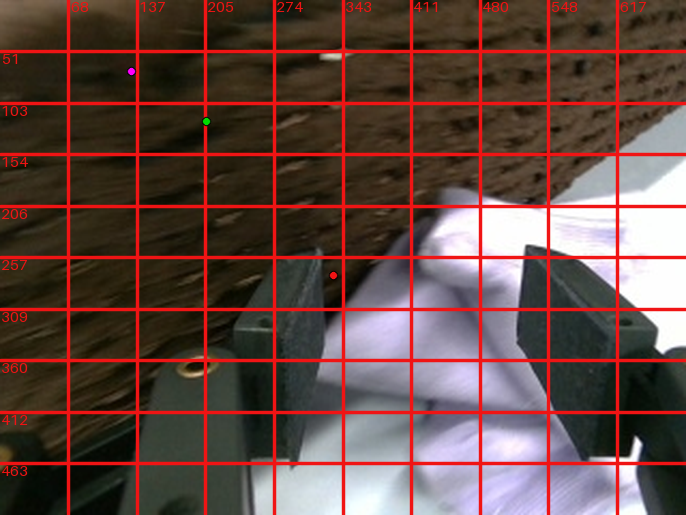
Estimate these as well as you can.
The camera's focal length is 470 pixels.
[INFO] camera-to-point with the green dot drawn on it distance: 3.1 inches.
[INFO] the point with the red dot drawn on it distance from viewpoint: 5.1 inches.
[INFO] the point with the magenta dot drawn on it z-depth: 2.6 inches.
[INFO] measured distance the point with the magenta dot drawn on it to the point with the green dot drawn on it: 0.6 inches.
